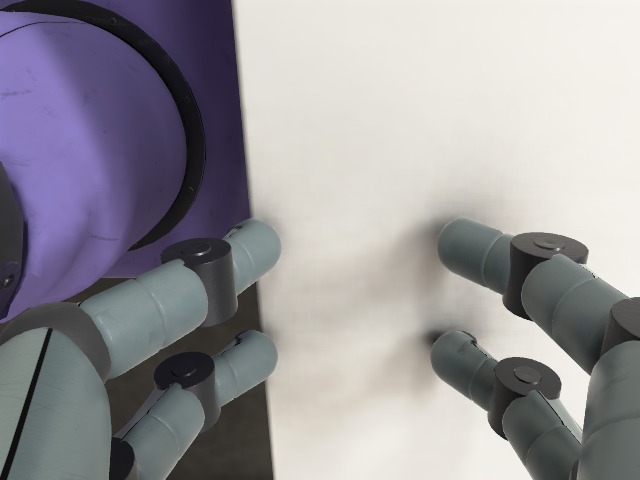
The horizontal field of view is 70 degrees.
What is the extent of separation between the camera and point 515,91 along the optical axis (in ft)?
0.38

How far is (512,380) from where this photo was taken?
11.6 centimetres

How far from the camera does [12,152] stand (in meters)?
0.18

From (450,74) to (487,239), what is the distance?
43mm

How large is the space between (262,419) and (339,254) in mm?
1090

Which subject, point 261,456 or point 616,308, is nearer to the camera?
point 616,308

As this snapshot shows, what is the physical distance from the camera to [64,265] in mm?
190

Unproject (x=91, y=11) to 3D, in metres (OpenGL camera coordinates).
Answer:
(-0.134, 0.134, -0.267)

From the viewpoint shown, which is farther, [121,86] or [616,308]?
[121,86]

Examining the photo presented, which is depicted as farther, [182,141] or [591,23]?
[182,141]

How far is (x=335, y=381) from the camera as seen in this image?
0.15m

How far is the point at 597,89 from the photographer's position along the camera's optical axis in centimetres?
11.6

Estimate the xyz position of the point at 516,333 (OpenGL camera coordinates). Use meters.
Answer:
(0.062, -0.030, -0.145)

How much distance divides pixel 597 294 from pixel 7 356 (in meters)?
0.10

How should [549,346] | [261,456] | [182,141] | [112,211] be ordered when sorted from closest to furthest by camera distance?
1. [549,346]
2. [112,211]
3. [182,141]
4. [261,456]

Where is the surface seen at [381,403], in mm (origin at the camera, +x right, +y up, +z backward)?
(21, -56, -156)

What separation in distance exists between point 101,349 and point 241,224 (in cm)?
5.2

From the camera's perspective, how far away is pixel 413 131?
121mm

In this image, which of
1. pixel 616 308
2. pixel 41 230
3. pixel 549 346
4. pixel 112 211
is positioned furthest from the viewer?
pixel 112 211

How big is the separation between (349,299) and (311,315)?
0.043ft

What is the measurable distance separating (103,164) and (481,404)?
0.18 metres

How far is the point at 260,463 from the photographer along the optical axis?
1.18 metres

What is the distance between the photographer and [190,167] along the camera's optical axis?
301 millimetres
